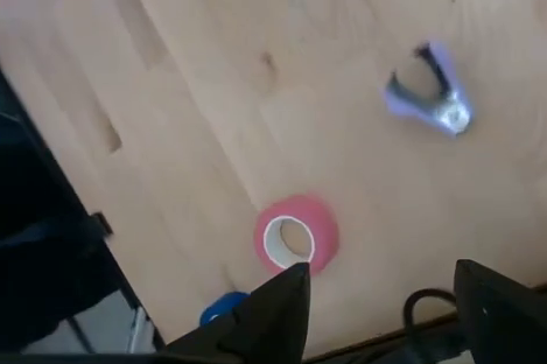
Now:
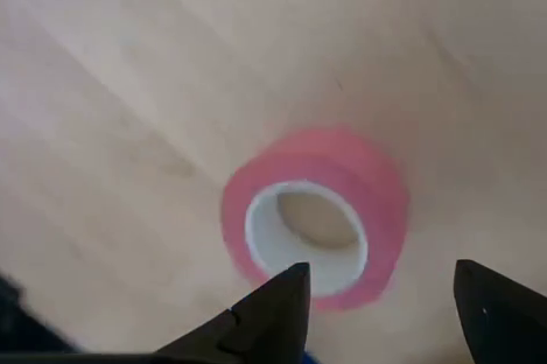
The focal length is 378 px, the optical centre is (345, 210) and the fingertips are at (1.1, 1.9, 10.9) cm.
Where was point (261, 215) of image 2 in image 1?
[272, 231]
